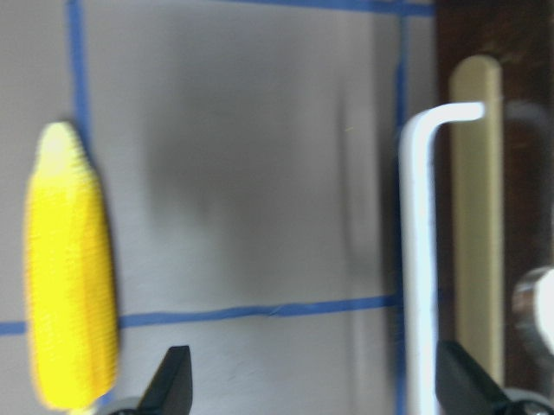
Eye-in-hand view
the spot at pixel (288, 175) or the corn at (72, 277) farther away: The spot at pixel (288, 175)
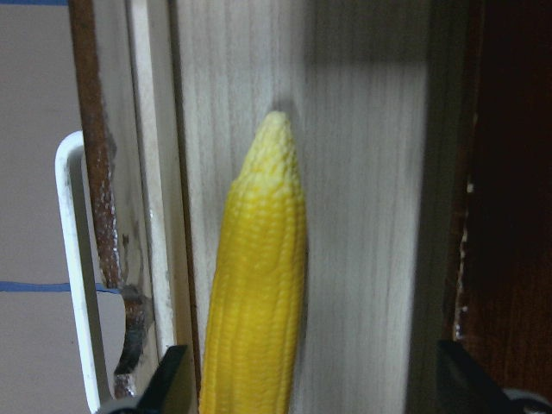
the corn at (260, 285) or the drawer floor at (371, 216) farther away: The drawer floor
